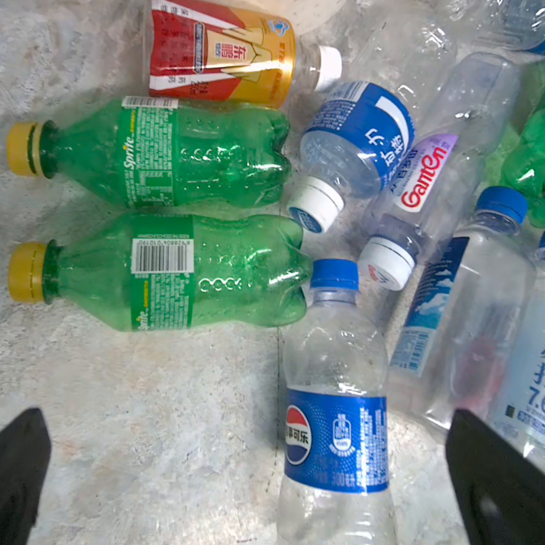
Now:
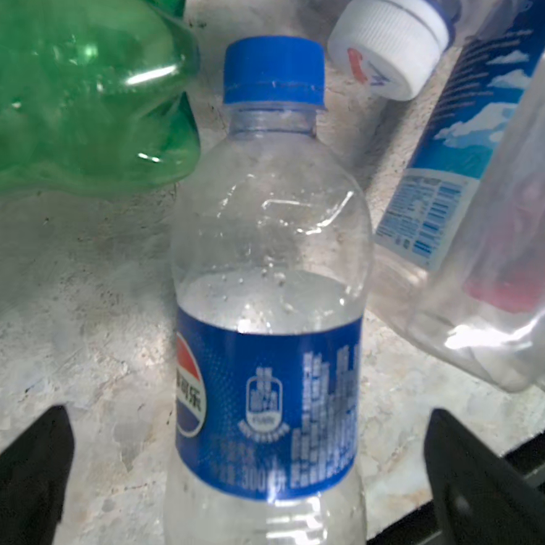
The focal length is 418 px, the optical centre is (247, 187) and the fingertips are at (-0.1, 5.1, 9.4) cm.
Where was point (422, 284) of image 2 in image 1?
[415, 385]
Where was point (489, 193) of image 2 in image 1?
[442, 337]
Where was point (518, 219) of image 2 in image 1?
[457, 351]
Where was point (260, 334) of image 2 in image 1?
[339, 395]
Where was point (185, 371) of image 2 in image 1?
[296, 424]
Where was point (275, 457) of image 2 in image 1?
[349, 466]
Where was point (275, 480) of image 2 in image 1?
[349, 480]
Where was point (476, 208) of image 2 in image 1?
[436, 344]
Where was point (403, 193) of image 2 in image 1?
[402, 339]
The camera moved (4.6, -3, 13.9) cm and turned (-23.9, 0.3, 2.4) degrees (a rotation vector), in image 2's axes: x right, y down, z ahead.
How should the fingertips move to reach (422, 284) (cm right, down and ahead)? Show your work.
In image 1: (415, 385)
Lens distortion: small, but non-square pixels can throw off triangulation
Estimated depth: about 12.1 cm
Right of the camera: about 5.1 cm
Down from the camera: about 2.6 cm
Offset = (right, down, depth) - fingertips = (5.1, 2.6, 12.1) - (-0.1, 5.1, 9.4) = (5.2, -2.5, 2.7) cm
If I closed now, would that point be between the fingertips? no
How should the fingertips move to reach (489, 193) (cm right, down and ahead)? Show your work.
In image 1: (442, 337)
Lens distortion: small, but non-square pixels can throw off triangulation
Estimated depth: about 11.7 cm
Right of the camera = (x - centre x) * depth / focal length = (489 - 247) * 11.7 / 418 = 6.8 cm
Down from the camera = (y - centre y) * depth / focal length = (193 - 187) * 11.7 / 418 = 0.2 cm
Offset = (right, down, depth) - fingertips = (6.8, 0.2, 11.7) - (-0.1, 5.1, 9.4) = (6.9, -4.9, 2.3) cm
If I closed now, would that point be between the fingertips? no
